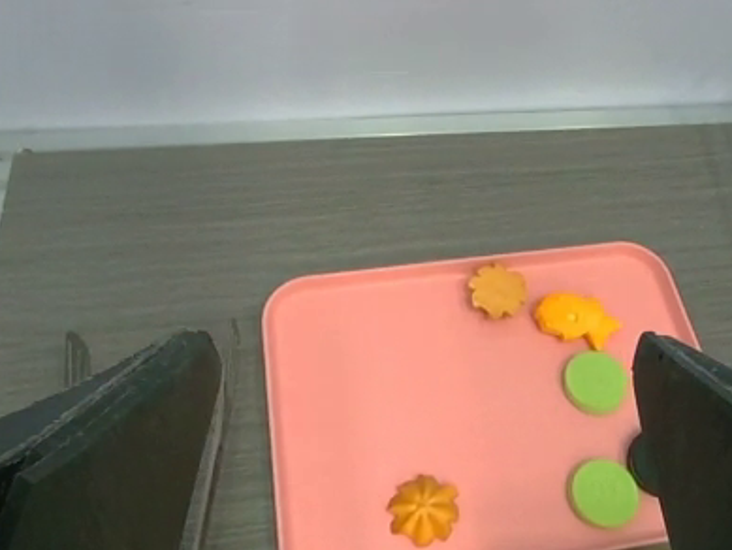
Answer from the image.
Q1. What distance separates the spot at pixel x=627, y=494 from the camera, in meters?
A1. I'd estimate 0.463 m.

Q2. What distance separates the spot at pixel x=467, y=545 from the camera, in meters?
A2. I'd estimate 0.456 m.

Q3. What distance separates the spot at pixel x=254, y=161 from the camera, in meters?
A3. I'd estimate 0.615 m.

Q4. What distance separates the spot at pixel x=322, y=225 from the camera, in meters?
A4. I'd estimate 0.583 m.

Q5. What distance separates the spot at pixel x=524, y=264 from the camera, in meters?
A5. I'd estimate 0.559 m.

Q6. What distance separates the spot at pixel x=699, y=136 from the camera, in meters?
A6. I'd estimate 0.635 m.

